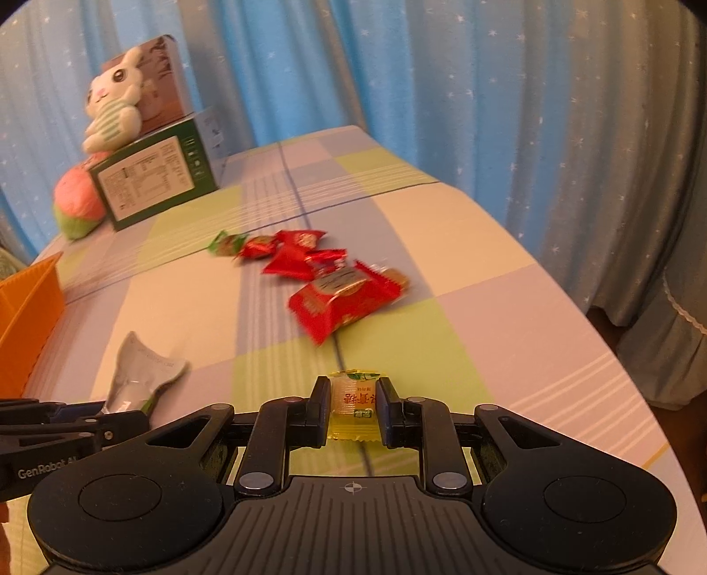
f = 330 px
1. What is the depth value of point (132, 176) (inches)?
16.2 inches from the camera.
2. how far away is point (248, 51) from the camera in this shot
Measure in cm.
The depth is 56.8 centimetres.
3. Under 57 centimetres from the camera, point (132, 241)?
Yes.
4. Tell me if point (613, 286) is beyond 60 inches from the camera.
No.
